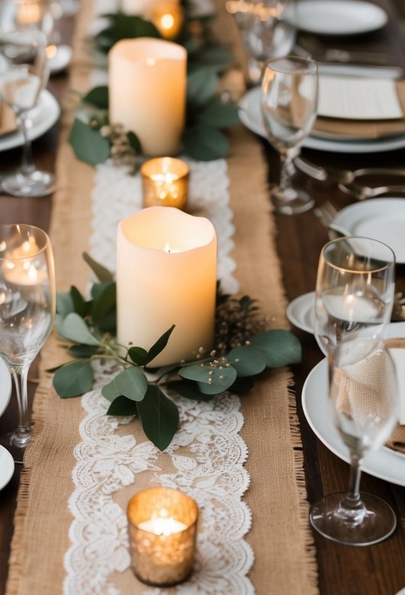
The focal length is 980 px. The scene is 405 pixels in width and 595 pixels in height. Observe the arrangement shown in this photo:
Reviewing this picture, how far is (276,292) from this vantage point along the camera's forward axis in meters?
1.31

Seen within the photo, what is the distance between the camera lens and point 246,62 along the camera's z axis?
196 cm

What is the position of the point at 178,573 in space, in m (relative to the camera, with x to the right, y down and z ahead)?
(-0.02, 0.25, 0.86)

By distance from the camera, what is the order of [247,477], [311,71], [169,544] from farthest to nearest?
1. [311,71]
2. [247,477]
3. [169,544]

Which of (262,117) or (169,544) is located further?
(262,117)

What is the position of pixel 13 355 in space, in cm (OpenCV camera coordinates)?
(-19, 6, 100)

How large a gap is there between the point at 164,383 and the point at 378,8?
1.38 m

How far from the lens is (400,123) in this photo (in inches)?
65.8

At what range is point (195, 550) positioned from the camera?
873 millimetres

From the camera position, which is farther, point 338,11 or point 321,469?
point 338,11

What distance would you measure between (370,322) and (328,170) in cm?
59

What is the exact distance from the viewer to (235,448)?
104cm

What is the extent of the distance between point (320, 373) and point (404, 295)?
0.25 m

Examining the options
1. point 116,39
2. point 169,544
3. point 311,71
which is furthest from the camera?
point 116,39

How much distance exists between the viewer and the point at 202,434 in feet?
3.47

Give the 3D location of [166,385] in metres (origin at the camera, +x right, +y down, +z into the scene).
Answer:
(-0.04, 0.10, 1.12)

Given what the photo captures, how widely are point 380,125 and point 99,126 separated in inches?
18.6

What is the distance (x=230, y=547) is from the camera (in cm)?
92

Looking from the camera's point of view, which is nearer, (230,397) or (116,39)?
(230,397)

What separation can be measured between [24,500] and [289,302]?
483 millimetres

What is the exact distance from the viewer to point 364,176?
5.24ft

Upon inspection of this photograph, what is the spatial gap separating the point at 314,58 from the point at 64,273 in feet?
2.86

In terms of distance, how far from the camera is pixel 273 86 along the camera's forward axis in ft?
4.70
